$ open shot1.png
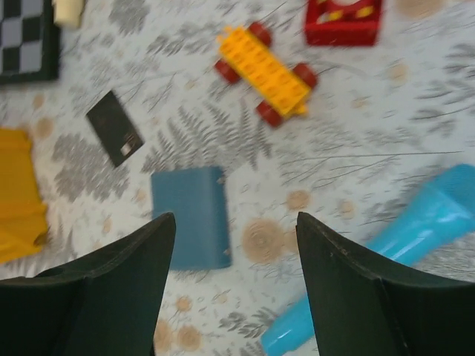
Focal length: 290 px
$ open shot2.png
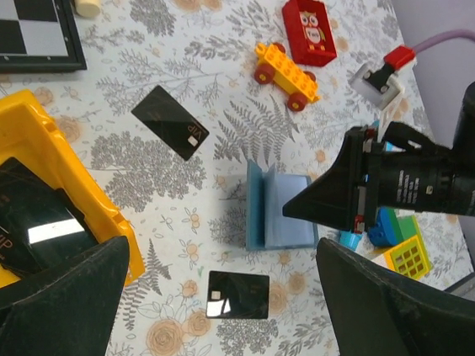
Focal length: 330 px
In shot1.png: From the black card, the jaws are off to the right as seen in the photo.
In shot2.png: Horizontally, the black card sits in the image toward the left.
